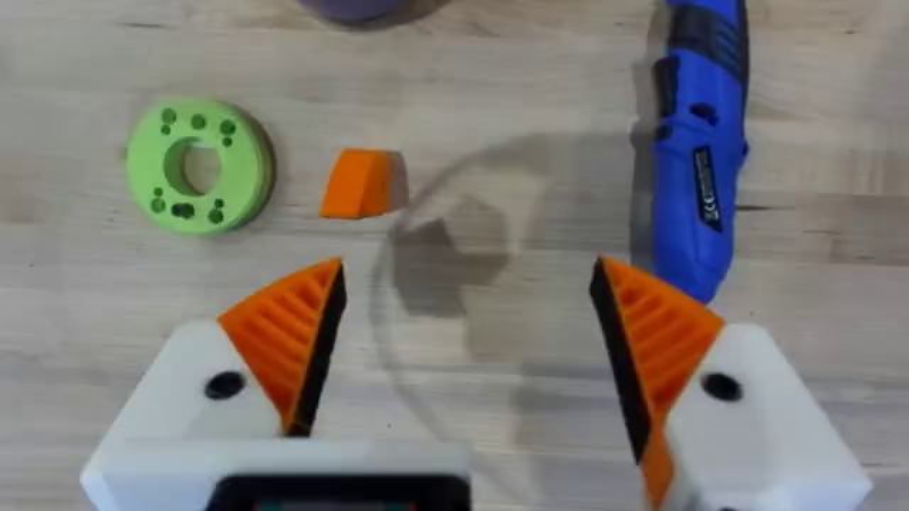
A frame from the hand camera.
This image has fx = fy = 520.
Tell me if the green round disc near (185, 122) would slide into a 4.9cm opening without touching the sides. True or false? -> False.
